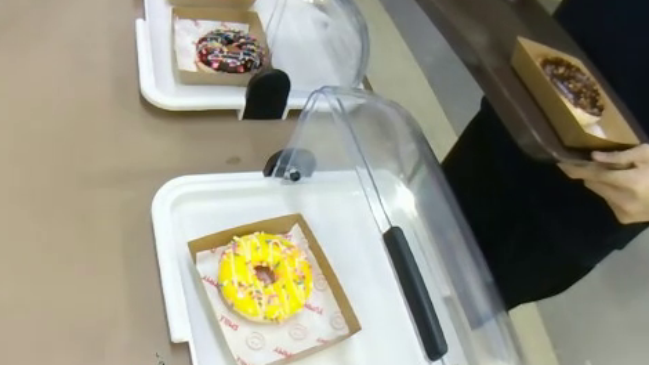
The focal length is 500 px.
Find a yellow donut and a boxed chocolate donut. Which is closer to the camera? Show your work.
Yellow donut: at (263, 268), depth: about 48.6 cm
Boxed chocolate donut: at (220, 44), depth: about 62.6 cm
Compare the depths: 48.6 < 62.6
Closer to the camera: yellow donut
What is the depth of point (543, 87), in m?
0.407
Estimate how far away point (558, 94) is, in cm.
39.5
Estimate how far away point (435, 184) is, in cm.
41.5
